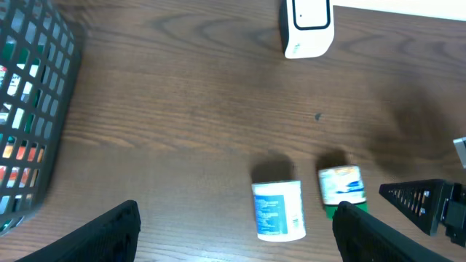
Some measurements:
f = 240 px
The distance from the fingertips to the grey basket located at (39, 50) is 40.2cm.
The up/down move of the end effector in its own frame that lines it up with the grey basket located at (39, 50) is 2.7cm up.
